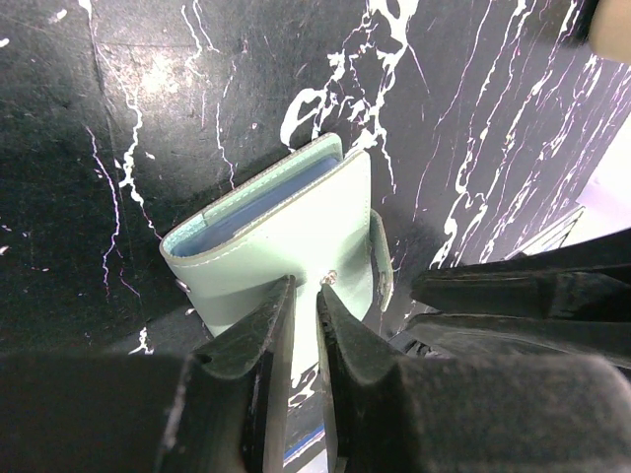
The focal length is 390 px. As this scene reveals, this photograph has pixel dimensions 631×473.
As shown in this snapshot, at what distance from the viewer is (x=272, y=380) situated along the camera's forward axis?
83 mm

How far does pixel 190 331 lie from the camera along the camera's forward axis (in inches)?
5.95

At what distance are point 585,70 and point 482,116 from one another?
0.463 ft

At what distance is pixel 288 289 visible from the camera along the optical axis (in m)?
0.133

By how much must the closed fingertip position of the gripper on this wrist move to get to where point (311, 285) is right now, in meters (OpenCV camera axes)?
(0.003, 0.000, 0.006)

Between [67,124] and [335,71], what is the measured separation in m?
0.082

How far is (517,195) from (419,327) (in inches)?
9.71

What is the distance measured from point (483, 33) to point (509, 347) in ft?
0.450

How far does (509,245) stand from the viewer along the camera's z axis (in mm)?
424

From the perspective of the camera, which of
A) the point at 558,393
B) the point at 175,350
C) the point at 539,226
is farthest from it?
the point at 539,226

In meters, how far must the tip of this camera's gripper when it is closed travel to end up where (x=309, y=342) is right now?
0.044

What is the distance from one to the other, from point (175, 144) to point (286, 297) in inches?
2.24

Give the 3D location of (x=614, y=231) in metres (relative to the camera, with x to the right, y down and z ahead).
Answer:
(0.460, -0.012, 0.573)

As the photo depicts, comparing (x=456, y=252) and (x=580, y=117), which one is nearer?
(x=456, y=252)

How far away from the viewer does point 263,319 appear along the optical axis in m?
0.101

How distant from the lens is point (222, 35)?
9.8cm

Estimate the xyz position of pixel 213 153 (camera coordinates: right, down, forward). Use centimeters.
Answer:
(-2.8, -2.6, 11.5)

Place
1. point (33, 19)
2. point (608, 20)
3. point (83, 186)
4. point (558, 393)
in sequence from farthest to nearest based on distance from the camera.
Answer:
point (608, 20) → point (83, 186) → point (33, 19) → point (558, 393)

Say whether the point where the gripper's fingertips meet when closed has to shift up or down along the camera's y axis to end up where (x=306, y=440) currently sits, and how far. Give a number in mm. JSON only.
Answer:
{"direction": "down", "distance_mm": 152}

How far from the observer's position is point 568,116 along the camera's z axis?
31.8 centimetres

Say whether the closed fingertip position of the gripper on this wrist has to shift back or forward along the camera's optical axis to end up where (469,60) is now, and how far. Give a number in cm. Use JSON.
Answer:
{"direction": "forward", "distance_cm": 2.8}

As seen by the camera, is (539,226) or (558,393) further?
(539,226)

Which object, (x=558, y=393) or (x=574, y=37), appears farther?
(x=574, y=37)

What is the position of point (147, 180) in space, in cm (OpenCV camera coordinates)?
(-4.4, -1.6, 10.6)

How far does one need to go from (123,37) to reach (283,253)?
75mm

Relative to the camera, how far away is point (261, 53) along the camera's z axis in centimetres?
10.8

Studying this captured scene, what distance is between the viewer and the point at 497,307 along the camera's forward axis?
150 mm
